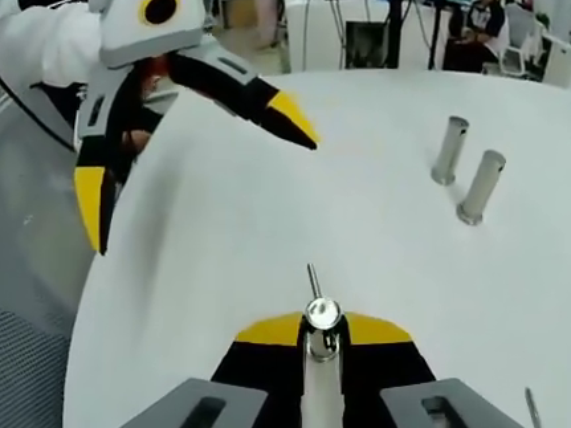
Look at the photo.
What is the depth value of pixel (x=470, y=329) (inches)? 5.8
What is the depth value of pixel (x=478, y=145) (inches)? 10.9
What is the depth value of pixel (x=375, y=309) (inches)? 6.7
